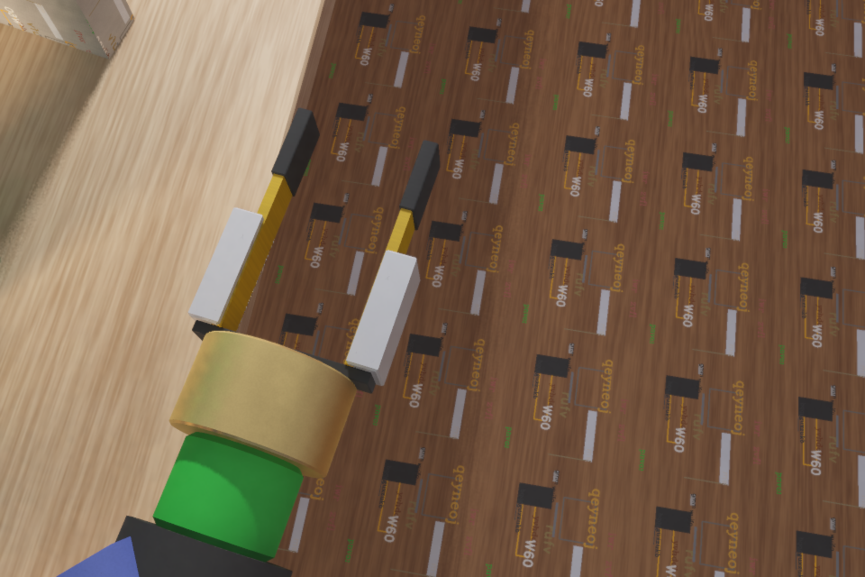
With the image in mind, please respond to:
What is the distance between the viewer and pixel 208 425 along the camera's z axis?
0.373 metres

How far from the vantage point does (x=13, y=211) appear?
54.6 cm

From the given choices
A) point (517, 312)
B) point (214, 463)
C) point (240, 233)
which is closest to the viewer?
point (214, 463)

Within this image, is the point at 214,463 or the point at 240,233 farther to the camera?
the point at 240,233

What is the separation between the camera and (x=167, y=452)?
0.488 m

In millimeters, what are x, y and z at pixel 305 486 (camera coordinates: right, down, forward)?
(-203, 317, 1399)

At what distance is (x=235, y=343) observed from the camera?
387 millimetres

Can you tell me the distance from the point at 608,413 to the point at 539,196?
1.363ft

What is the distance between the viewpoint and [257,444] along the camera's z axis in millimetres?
372

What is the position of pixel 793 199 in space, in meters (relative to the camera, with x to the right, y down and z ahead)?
(0.656, -0.161, 1.587)

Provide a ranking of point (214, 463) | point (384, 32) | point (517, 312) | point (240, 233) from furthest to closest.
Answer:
point (384, 32) > point (517, 312) > point (240, 233) > point (214, 463)

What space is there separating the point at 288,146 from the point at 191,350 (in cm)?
14.2

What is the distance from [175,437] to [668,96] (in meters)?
1.398

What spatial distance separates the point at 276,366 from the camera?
0.382 metres

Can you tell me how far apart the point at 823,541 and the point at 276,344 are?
1245mm

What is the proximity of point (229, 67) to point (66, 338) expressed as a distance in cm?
20.8

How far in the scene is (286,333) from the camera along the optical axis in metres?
1.497

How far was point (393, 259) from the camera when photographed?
0.422m

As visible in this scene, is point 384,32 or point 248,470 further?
point 384,32

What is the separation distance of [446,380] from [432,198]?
343 mm

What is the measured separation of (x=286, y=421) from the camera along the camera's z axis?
0.378m

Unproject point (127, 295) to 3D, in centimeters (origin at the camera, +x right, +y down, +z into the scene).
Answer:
(-18.3, 0.4, 52.4)
